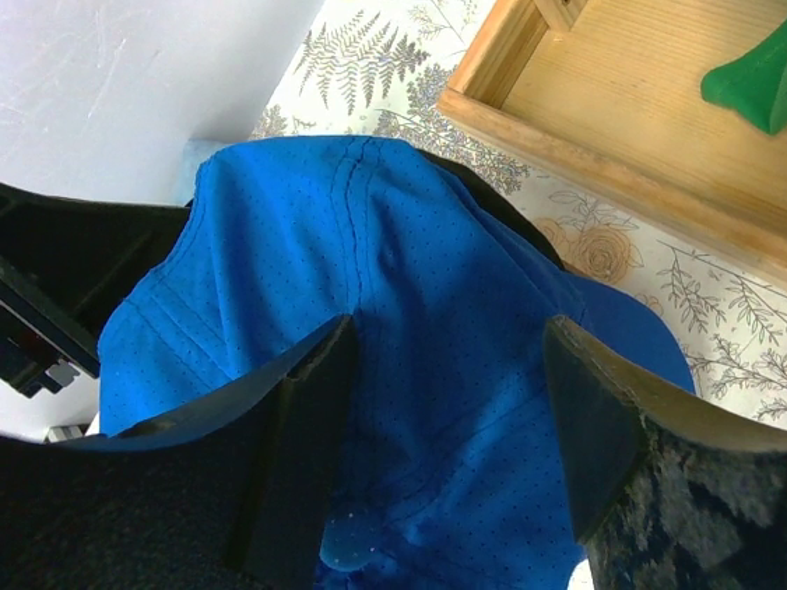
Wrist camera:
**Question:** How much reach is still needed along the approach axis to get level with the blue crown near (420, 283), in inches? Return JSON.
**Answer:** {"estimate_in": 0.3}

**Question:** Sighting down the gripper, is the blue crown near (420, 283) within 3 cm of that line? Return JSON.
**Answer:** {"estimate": true}

